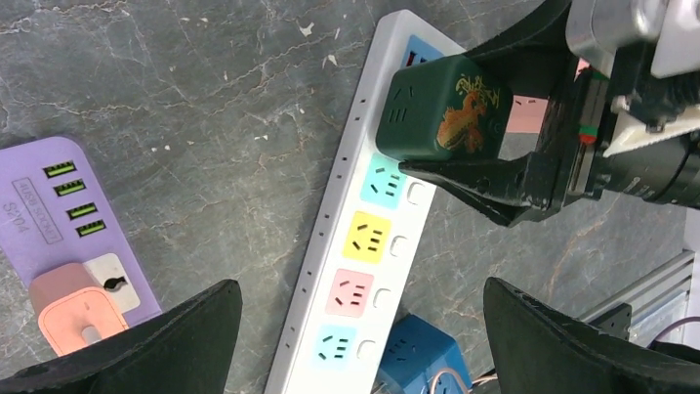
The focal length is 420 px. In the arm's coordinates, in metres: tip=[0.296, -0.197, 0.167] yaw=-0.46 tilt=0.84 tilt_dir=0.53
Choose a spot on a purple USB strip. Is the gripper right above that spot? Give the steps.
Purple USB strip: pixel (10, 188)
Spot straight below the gripper: (238, 222)
Offset right in the picture: about -0.112 m
Offset up in the picture: about 0.032 m
Picture right, in the arm's axes = (cos(yaw), sin(yaw)) = (cos(-0.46), sin(-0.46)) = (0.896, -0.444)
Picture up, in the arm's axes = (-sin(yaw), cos(yaw)) = (0.444, 0.896)
Move = offset right * picture right + offset up * picture up = -0.112 * (0.896, -0.444) + 0.032 * (0.444, 0.896) = (-0.086, 0.078) m
Target = tip + move = (0.296, -0.197) + (-0.086, 0.078) = (0.210, -0.119) m
Distance to move = sqrt((-0.086)^2 + 0.078^2) = 0.116 m
Lined up (within 0.02 m)? 0.116 >= 0.02, so no
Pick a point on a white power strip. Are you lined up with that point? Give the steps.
White power strip: pixel (375, 207)
Spot straight below the gripper: (238, 222)
Offset right in the picture: about 0.089 m
Offset up in the picture: about 0.006 m
Picture right, in the arm's axes = (cos(yaw), sin(yaw)) = (cos(-0.46), sin(-0.46)) = (0.896, -0.444)
Picture up, in the arm's axes = (-sin(yaw), cos(yaw)) = (0.444, 0.896)
Move = offset right * picture right + offset up * picture up = 0.089 * (0.896, -0.444) + 0.006 * (0.444, 0.896) = (0.082, -0.034) m
Target = tip + move = (0.296, -0.197) + (0.082, -0.034) = (0.378, -0.231) m
Distance to move = sqrt(0.082^2 + (-0.034)^2) = 0.089 m
Lined up (within 0.02 m)? 0.089 >= 0.02, so no
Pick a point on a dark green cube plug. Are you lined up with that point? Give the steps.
Dark green cube plug: pixel (446, 109)
Spot straight below the gripper: (238, 222)
Offset right in the picture: about 0.088 m
Offset up in the picture: about 0.068 m
Picture right, in the arm's axes = (cos(yaw), sin(yaw)) = (cos(-0.46), sin(-0.46)) = (0.896, -0.444)
Picture up, in the arm's axes = (-sin(yaw), cos(yaw)) = (0.444, 0.896)
Move = offset right * picture right + offset up * picture up = 0.088 * (0.896, -0.444) + 0.068 * (0.444, 0.896) = (0.109, 0.022) m
Target = tip + move = (0.296, -0.197) + (0.109, 0.022) = (0.405, -0.175) m
Distance to move = sqrt(0.109^2 + 0.022^2) = 0.111 m
Lined up (within 0.02 m)? 0.111 >= 0.02, so no
